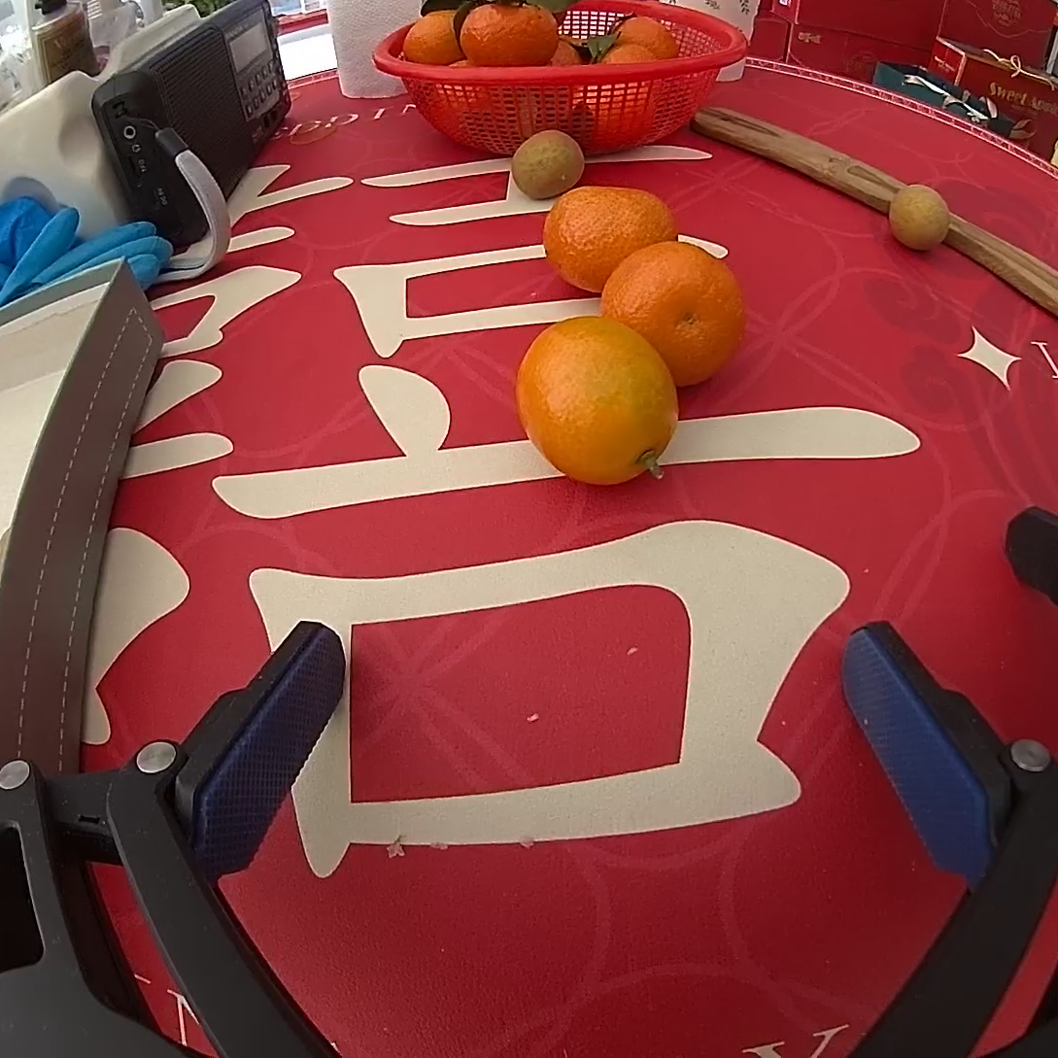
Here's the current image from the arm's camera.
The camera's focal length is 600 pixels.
In terms of width, is the orange located at (x=594, y=389) smaller than 6 cm?
(A) No (B) Yes
B

What camera-frame translation would place the orange located at (x=594, y=389) exactly where the red basket located at (x=636, y=104) is (left/right, up/down, forward/back)?
(A) right: 1.7 cm / down: 12.4 cm / forward: 8.7 cm (B) right: 1.7 cm / up: 12.4 cm / forward: 8.7 cm
B

